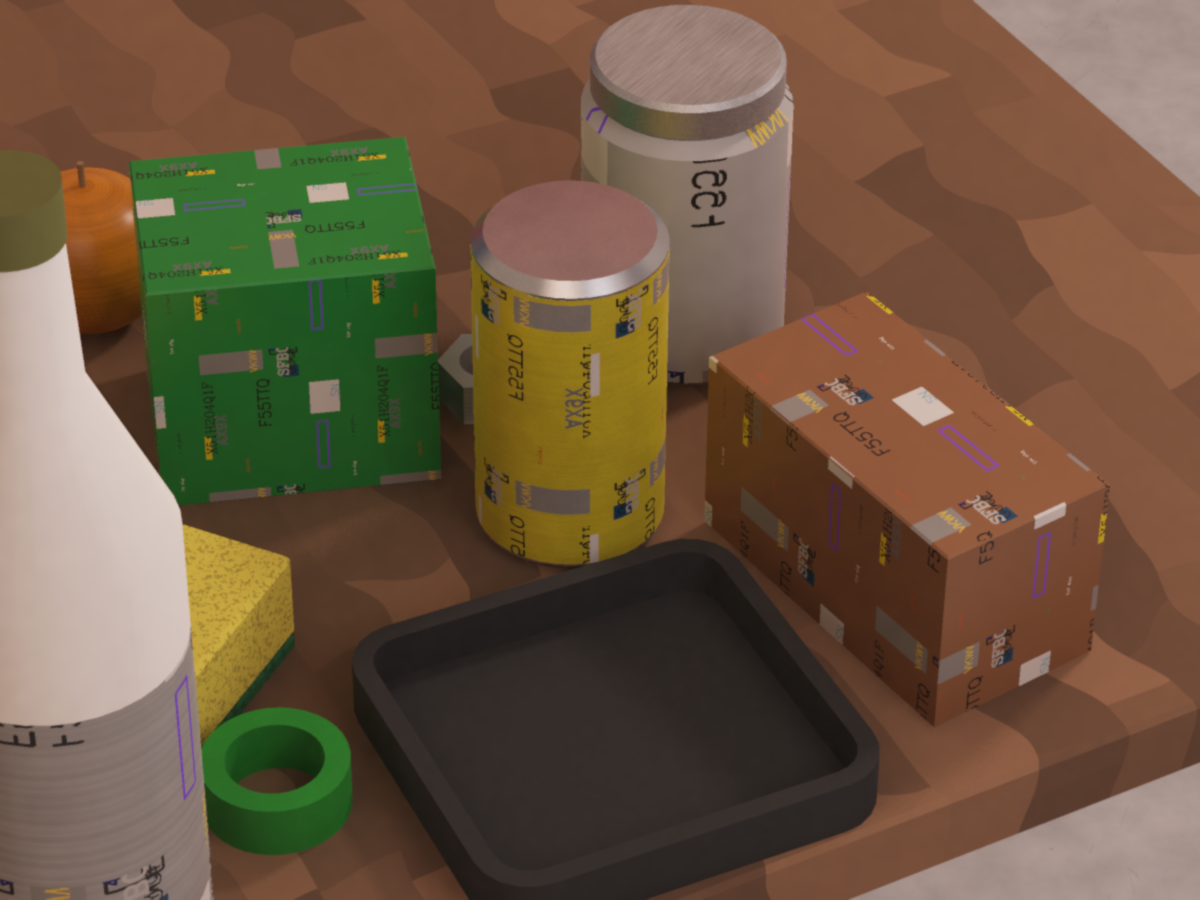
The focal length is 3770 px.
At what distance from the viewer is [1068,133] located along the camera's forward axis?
4.974 ft

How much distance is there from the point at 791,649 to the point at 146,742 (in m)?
0.276

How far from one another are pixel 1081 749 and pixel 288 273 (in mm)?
310

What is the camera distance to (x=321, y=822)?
1.191m

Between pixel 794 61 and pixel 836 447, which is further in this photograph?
pixel 794 61

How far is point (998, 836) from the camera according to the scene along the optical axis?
123.7cm

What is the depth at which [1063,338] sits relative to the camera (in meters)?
1.408

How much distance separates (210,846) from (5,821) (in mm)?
159

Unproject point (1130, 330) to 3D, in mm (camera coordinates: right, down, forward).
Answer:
(199, -45, 1412)

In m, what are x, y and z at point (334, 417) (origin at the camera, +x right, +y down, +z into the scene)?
(-0.092, -0.011, 1.315)

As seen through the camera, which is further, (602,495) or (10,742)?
(602,495)

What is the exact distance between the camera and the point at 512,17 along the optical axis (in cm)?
158.3

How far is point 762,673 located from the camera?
1256 mm

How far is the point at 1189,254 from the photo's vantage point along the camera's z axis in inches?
57.12

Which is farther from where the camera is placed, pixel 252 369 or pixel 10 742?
pixel 252 369

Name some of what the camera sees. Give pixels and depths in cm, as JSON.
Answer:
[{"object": "box", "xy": [288, 320], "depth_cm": 128.6}, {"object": "tray", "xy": [614, 729], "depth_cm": 123.4}]

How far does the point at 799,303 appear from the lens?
1425mm

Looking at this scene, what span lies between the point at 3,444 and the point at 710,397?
360mm
